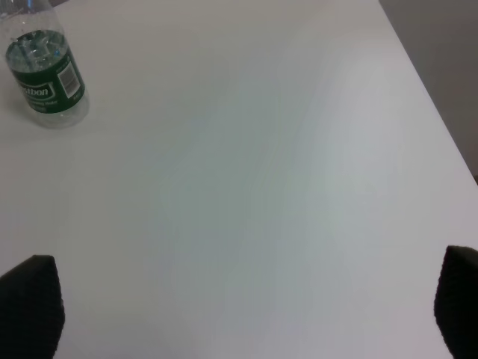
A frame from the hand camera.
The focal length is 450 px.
1. For the fingers to point straight at the bottle, how much horizontal and vertical travel is needed? Report lengths in cm. No need to be exact. Just the number. Use signs: + is left and down.
(+18, -3)
